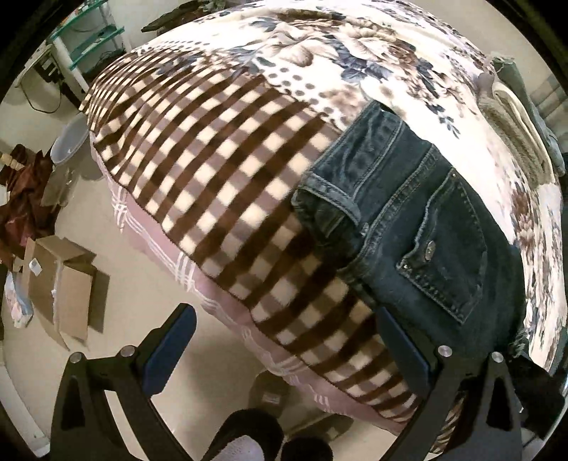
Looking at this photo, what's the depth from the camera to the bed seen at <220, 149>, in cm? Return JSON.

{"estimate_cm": 16.6}

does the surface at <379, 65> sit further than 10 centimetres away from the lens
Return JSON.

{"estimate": true}

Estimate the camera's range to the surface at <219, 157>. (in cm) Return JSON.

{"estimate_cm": 16.5}

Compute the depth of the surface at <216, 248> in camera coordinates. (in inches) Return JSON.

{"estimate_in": 6.4}

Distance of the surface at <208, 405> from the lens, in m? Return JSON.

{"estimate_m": 0.535}

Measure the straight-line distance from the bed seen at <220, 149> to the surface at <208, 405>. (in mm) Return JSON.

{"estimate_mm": 763}

